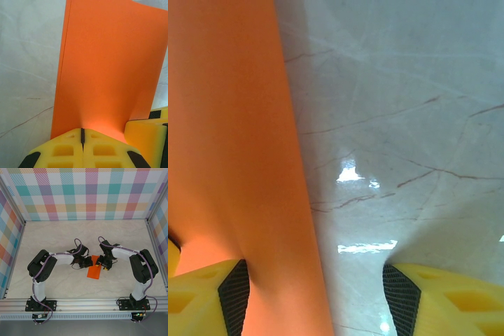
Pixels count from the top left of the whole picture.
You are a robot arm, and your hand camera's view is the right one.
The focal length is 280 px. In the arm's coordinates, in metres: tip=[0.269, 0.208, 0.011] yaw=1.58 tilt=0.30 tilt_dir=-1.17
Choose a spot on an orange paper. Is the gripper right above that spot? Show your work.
Orange paper: pixel (198, 140)
Where the gripper would land: (320, 267)
Gap right in the picture ≈ -0.035 m
Gap up in the picture ≈ 0.045 m
Picture right, in the arm's axes = (cos(yaw), sin(yaw)) = (cos(1.58), sin(1.58)) = (-0.009, 1.000)
Picture up, in the arm's axes = (-sin(yaw), cos(yaw)) = (-1.000, -0.009)
Move = gap right · picture right + gap up · picture up = -0.035 · (-0.009, 1.000) + 0.045 · (-1.000, -0.009) = (-0.045, -0.035) m
Target = tip + move = (0.269, 0.208) + (-0.045, -0.035) = (0.224, 0.173) m
Distance to move = √((-0.045)² + (-0.035)²) = 0.057 m
Lined up (within 0.02 m)? 0.057 ≥ 0.02, so no
